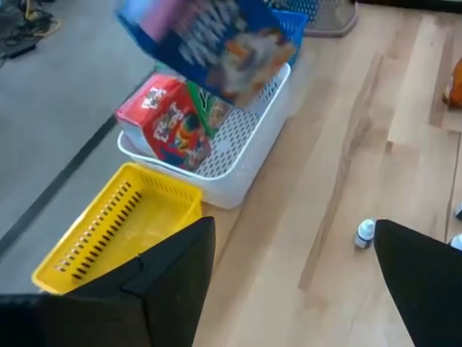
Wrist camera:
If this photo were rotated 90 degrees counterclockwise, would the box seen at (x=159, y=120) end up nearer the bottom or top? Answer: bottom
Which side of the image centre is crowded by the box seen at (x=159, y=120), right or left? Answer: left
